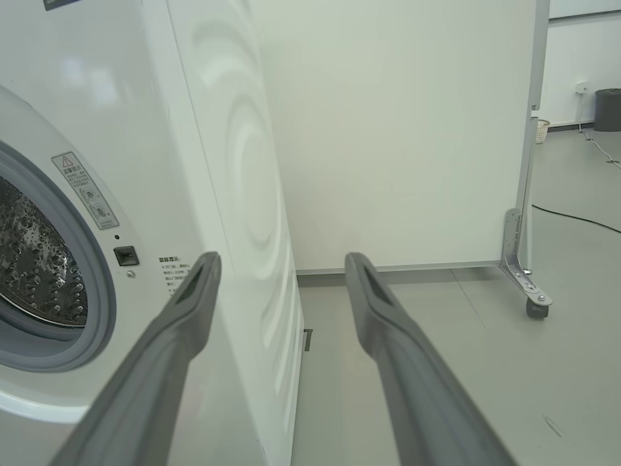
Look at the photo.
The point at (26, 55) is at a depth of 22.6 centimeters.
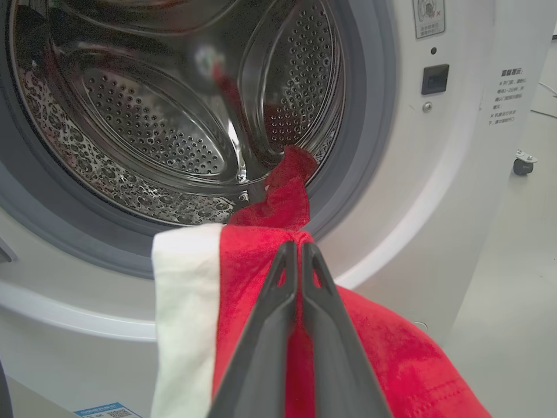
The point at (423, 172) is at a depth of 25.4 centimeters.
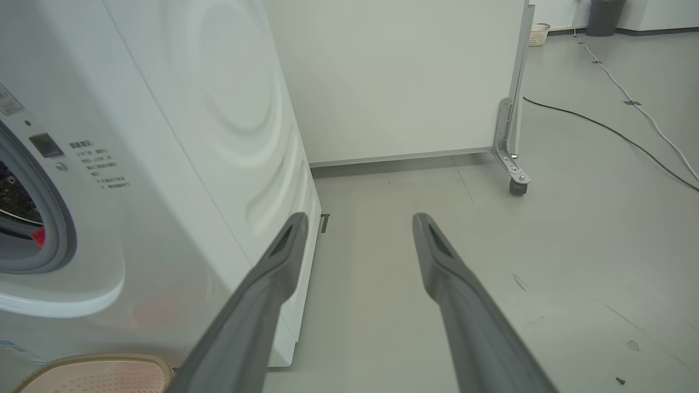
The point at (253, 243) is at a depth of 38.4 centimeters.
